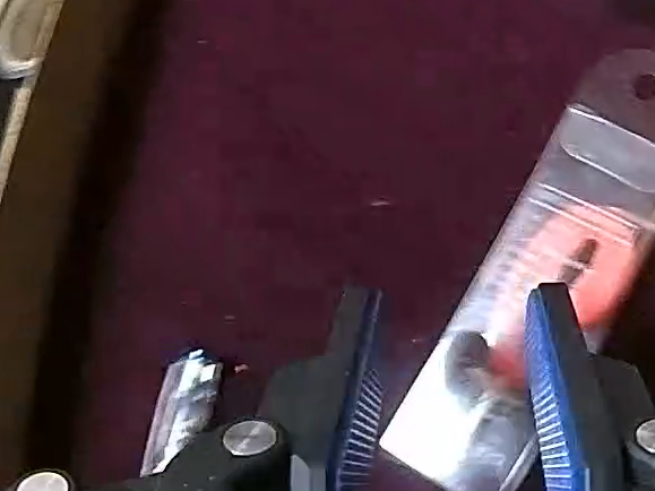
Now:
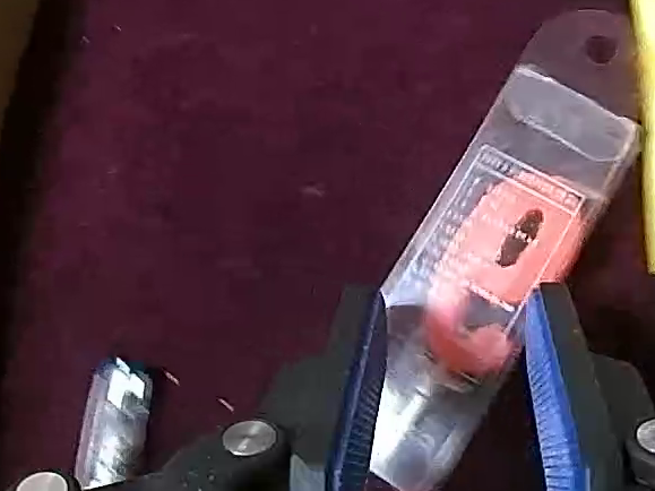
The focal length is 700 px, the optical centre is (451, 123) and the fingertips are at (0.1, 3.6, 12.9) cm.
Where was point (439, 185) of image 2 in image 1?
[502, 215]
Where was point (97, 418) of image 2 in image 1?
[171, 403]
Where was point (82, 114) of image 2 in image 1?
[169, 122]
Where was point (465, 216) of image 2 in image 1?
[524, 248]
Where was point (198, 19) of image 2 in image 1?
[281, 38]
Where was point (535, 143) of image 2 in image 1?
[588, 177]
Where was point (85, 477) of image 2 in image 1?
[153, 460]
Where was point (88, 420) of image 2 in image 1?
[162, 405]
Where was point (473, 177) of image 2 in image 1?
[531, 212]
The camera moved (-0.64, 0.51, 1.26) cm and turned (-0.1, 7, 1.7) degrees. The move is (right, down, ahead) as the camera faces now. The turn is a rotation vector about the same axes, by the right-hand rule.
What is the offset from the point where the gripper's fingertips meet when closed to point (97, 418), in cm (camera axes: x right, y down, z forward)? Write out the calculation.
In image 1: (171, 403)
Lens distortion: too large to triangulate
Depth by eye ≈ 14.4 cm
Right of the camera ≈ -8.6 cm
Down from the camera ≈ 7.2 cm
From the fingertips = (right, down, depth) - fingertips = (-8.6, 7.2, 14.4) - (0.1, 3.6, 12.9) = (-8.7, 3.6, 1.5) cm
Between the fingers? no
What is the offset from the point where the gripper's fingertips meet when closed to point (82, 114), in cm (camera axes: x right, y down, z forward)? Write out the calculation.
In image 1: (169, 122)
Lens distortion: too large to triangulate
Depth by eye ≈ 19.1 cm
Right of the camera ≈ -11.2 cm
Down from the camera ≈ -0.3 cm
From the fingertips = (right, down, depth) - fingertips = (-11.2, -0.3, 19.1) - (0.1, 3.6, 12.9) = (-11.3, -3.9, 6.2) cm
Between the fingers? no
